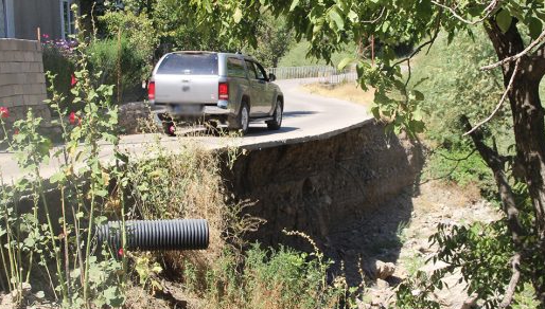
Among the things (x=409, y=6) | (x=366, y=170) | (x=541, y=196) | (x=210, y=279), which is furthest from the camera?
(x=366, y=170)

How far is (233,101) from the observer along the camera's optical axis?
1523cm

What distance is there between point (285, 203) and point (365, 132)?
20.9 feet

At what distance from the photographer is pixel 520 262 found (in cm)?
640

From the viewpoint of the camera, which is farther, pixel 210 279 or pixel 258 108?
pixel 258 108

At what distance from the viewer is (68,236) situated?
635 centimetres

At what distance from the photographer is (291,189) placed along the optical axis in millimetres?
15233

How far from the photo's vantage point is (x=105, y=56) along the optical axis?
713 inches

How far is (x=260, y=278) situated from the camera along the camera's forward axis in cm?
853

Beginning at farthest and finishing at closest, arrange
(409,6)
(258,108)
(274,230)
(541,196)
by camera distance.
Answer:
(258,108) → (274,230) → (541,196) → (409,6)

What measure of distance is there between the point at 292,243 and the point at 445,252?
24.1 feet

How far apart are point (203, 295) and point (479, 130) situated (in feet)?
10.3

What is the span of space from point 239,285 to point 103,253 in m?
2.97

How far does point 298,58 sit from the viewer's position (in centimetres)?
5030

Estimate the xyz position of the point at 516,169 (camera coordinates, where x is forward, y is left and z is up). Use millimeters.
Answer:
(6819, -2021, -128)

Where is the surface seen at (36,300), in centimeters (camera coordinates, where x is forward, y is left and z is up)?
(612, 172, -106)

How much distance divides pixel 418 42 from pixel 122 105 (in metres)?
11.7

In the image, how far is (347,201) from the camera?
19173 mm

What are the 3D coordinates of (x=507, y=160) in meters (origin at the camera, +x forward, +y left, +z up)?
(7.07, -2.01, -0.05)

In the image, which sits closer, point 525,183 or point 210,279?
point 525,183

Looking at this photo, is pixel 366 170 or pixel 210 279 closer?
pixel 210 279

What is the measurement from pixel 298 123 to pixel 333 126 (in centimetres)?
175

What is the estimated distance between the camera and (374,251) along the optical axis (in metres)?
17.7
